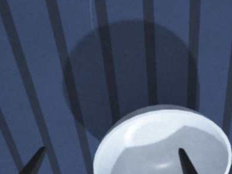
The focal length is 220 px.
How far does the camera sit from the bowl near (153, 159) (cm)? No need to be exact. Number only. 26
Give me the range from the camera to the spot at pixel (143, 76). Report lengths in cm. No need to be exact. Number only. 22
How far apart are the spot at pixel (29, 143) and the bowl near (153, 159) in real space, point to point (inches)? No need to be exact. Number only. 6
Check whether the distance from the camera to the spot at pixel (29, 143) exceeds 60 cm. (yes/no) No
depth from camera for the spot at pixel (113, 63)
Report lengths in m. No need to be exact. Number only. 0.21
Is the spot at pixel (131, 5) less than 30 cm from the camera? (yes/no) Yes
